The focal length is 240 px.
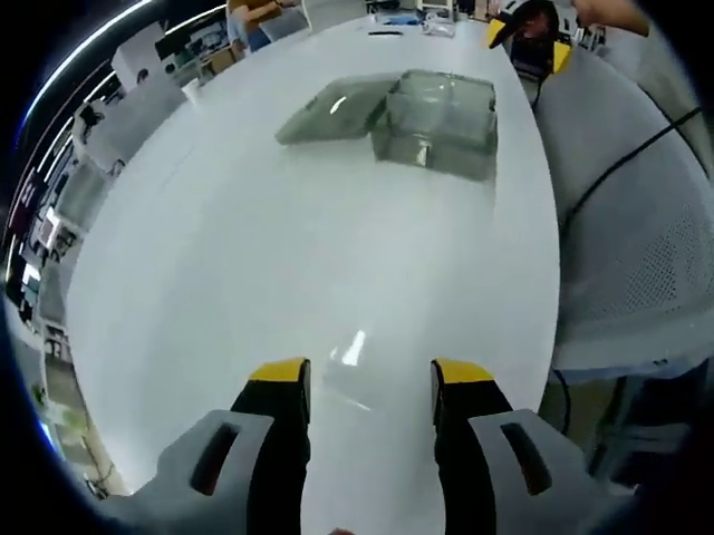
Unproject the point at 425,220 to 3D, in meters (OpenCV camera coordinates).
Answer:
(0.048, -0.032, 0.191)

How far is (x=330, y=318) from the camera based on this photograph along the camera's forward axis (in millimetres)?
167

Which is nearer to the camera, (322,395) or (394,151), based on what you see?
(322,395)

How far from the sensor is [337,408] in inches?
5.44

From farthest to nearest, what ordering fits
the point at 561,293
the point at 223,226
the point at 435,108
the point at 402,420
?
the point at 223,226 → the point at 435,108 → the point at 561,293 → the point at 402,420

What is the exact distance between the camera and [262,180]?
0.241 meters

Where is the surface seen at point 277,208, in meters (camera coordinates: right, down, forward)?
(-0.089, -0.049, 0.218)

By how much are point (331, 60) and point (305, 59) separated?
4.76 inches

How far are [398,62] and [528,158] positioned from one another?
34.4cm

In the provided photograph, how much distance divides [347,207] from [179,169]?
0.361 meters

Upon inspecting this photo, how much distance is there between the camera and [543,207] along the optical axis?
7.14 inches

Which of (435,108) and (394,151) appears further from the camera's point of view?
(394,151)

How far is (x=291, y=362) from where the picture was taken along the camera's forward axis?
0.321 ft

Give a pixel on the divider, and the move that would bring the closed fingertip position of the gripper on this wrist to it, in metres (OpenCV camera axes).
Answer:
(355, 381), offset (-0.006, 0.033, 0.021)

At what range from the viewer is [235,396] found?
14.6cm

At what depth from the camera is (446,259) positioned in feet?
0.571

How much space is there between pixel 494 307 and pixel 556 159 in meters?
0.242

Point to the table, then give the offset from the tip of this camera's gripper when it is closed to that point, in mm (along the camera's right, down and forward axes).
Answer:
(223, 245), offset (-144, -64, 85)

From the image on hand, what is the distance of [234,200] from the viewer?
236mm
